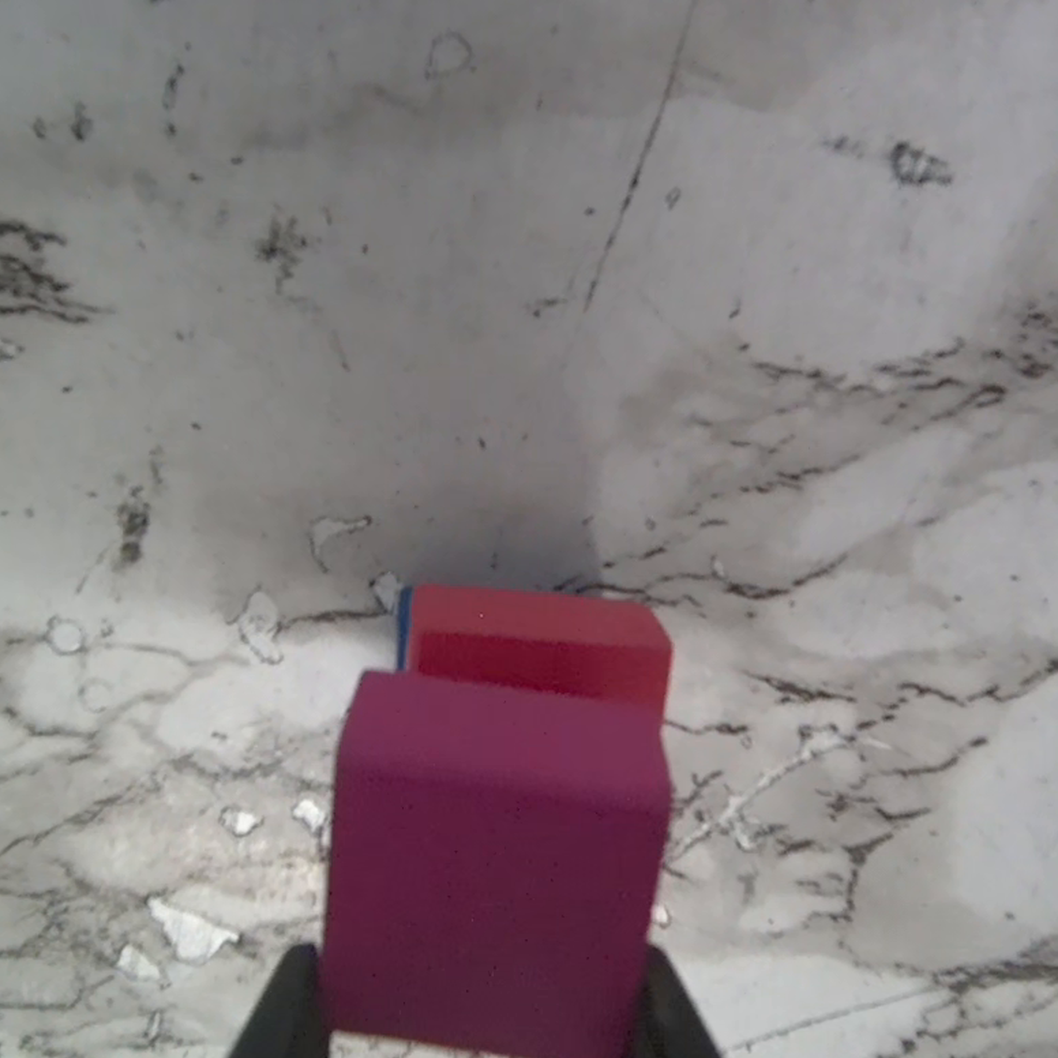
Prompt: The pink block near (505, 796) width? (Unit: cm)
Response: 3 cm

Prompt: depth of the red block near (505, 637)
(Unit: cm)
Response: 10 cm

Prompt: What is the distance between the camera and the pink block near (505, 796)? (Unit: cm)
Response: 8 cm

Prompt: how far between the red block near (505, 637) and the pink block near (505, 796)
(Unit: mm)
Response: 23 mm

